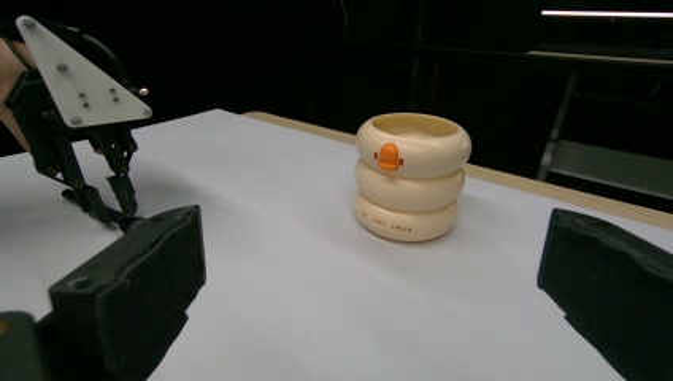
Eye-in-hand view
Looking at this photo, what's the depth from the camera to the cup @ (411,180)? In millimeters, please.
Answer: Around 285mm.
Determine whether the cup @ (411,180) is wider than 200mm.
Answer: Nope
